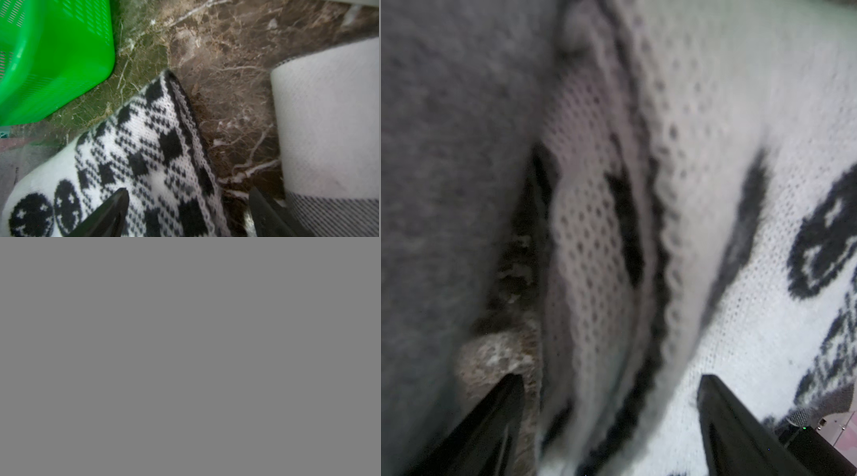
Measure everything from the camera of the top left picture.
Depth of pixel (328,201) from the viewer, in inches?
3
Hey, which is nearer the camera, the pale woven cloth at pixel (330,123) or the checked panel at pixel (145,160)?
pale woven cloth
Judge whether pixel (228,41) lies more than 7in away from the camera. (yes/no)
No.
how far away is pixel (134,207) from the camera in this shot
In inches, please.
4
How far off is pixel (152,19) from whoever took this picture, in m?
0.18
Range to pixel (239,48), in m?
0.13
